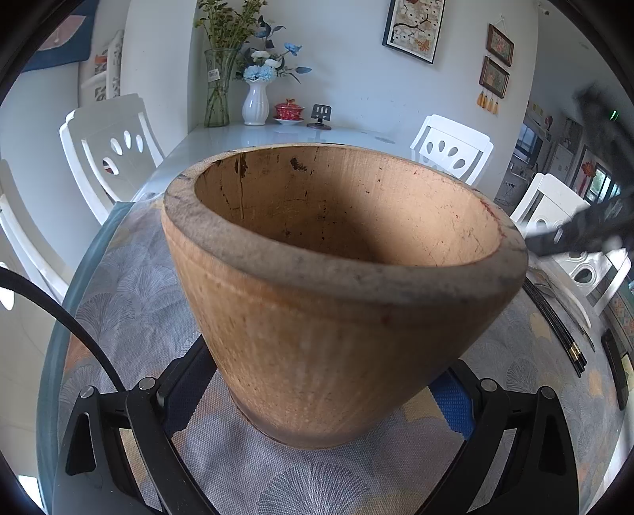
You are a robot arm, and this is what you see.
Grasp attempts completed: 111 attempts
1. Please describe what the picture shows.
A large, tapered wooden container stands on a dining table between the black jaws of a gripper, with white chairs, vases of flowers and framed wall pictures in the background.
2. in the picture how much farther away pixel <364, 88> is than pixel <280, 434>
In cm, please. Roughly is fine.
73 cm
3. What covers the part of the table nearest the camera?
A grey patterned covering.
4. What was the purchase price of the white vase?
The purchase price of the vase cannot be determined from the photo.
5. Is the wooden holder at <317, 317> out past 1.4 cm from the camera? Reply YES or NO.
YES
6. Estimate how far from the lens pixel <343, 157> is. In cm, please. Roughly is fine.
9 cm
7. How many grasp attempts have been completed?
A total of 111 grasp attempts have been completed.
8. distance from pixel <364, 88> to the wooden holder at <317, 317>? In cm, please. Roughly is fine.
110 cm
